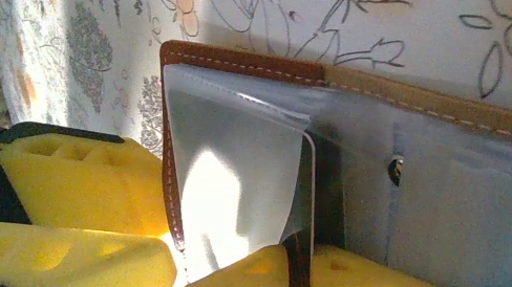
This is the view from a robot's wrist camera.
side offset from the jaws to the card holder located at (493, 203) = 1 inch to the right
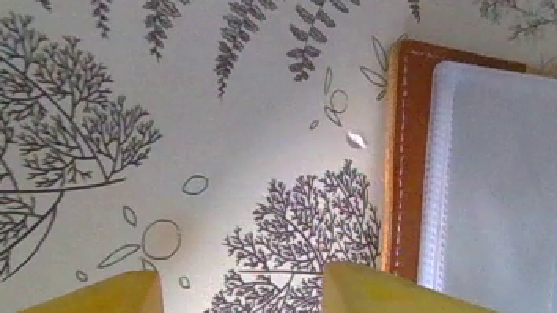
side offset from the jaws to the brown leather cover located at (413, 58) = 2 inches to the right
